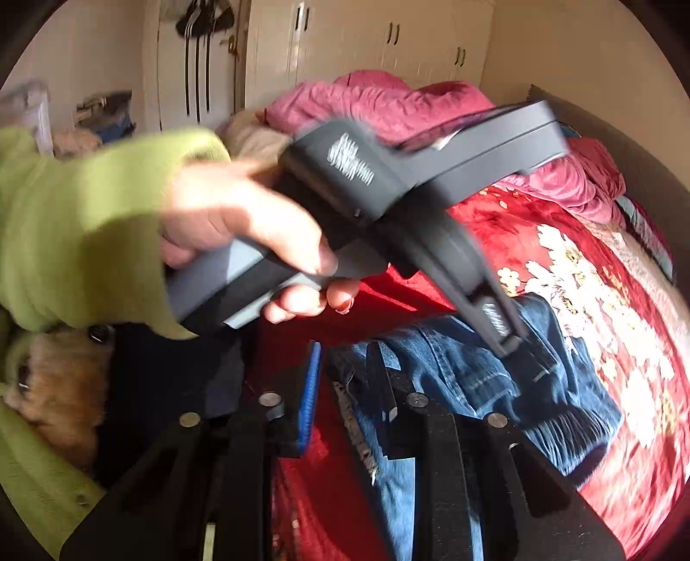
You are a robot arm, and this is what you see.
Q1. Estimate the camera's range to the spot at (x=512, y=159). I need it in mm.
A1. It's 77 millimeters away.

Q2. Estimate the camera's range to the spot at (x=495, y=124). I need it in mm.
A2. It's 72 millimeters away.

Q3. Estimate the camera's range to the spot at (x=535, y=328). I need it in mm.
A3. It's 156 millimeters away.

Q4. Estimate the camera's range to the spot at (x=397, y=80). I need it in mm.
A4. It's 950 millimeters away.

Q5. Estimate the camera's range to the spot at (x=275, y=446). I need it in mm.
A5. It's 65 millimeters away.

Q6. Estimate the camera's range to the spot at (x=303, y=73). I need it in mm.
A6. It's 1581 millimeters away.

